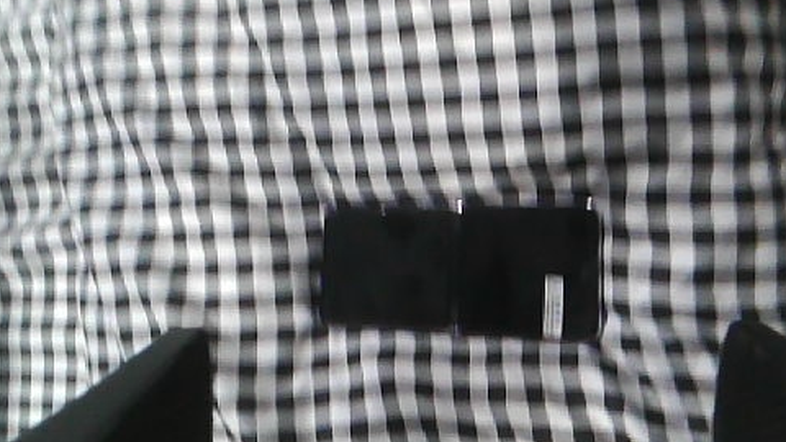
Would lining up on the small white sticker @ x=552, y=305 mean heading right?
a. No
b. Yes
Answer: b
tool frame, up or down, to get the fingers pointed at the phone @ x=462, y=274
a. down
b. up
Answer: a
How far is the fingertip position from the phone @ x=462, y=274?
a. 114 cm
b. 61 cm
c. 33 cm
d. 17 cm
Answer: c
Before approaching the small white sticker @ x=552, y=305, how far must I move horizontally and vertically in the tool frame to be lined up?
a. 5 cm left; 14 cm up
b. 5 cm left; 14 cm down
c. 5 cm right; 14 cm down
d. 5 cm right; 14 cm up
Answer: c
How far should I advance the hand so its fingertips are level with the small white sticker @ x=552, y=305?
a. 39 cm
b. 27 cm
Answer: b
